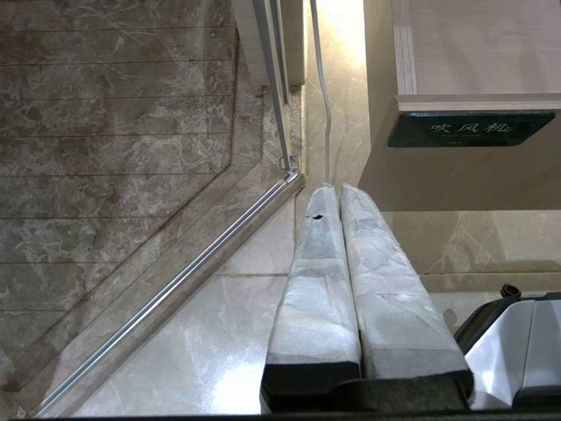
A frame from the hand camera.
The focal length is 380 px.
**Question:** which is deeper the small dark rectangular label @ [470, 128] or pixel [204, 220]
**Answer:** Pixel [204, 220] is more distant.

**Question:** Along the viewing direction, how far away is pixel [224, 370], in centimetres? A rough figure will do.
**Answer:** Approximately 59 cm.

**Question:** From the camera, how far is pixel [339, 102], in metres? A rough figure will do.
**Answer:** Approximately 0.70 m.

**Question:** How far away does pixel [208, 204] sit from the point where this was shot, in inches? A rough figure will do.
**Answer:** About 25 in from the camera.

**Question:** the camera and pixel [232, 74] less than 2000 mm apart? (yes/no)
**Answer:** yes

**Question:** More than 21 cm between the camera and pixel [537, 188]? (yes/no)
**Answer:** yes

